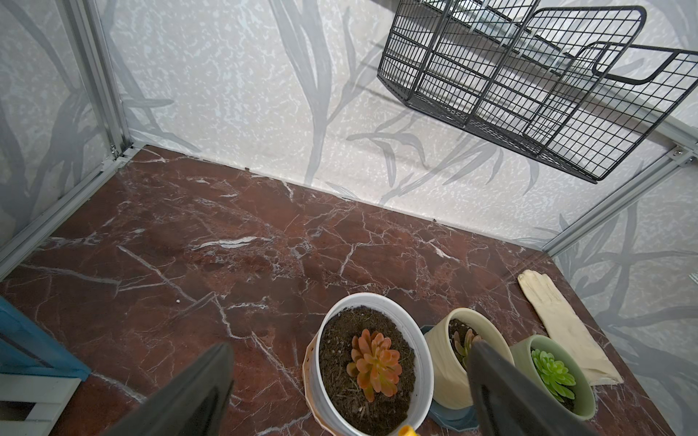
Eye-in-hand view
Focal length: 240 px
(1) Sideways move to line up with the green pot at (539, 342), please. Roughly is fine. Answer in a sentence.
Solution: Laterally, the green pot at (539, 342) lies away from the gripper tips by 12 in to the right.
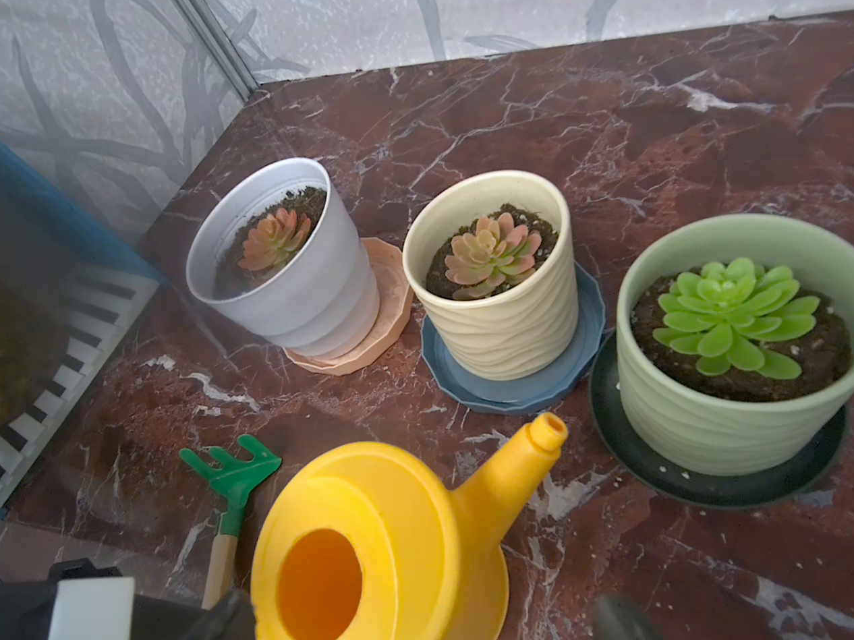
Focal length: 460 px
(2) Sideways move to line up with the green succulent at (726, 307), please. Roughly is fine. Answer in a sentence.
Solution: Laterally, the green succulent at (726, 307) lies away from the gripper tips by 6 in to the right.
